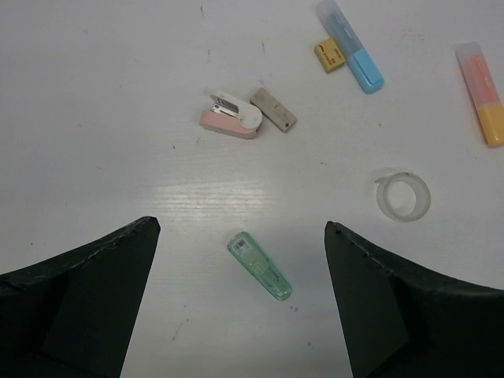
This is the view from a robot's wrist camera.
Measured along the approach axis, the fingertips are short of the orange marker at pixel (471, 61) by 9.7 in.
The gap from the gripper tips to the blue marker at pixel (363, 67) is around 10.7 in.
The left/right gap between the gripper fingers and the orange marker at pixel (471, 61) measures 9.7 in to the right.
